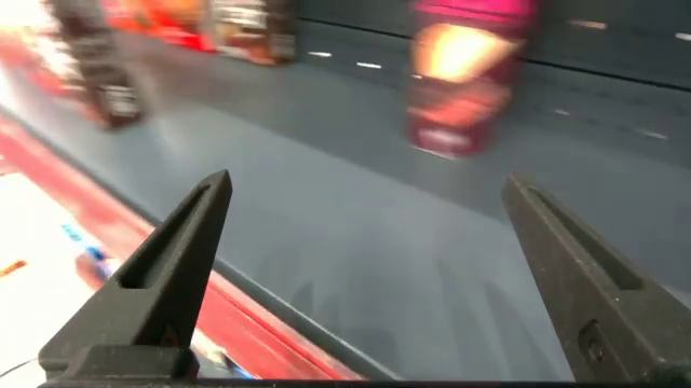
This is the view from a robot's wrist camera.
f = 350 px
**Question:** how far between the point at (64, 113) and the point at (367, 80)
Measure in centimeters. Answer in JSON.
**Answer:** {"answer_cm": 35.4}

**Question:** What distance is there between the point at (179, 182) and the point at (390, 247)? Measure in centimeters. Answer in JSON.
**Answer:** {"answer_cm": 18.8}

**Question:** The point at (659, 71) and the point at (379, 301): distance? Measure in centimeters. Answer in JSON.
**Answer:** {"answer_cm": 33.4}

**Question:** how far away is the point at (367, 80) from the camera in this shot
Measure in centimeters. Answer in JSON.
**Answer:** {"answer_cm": 45.9}

**Question:** how far away is the point at (379, 301) from the camera in this shot
Measure in centimeters. Answer in JSON.
**Answer:** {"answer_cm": 22.3}

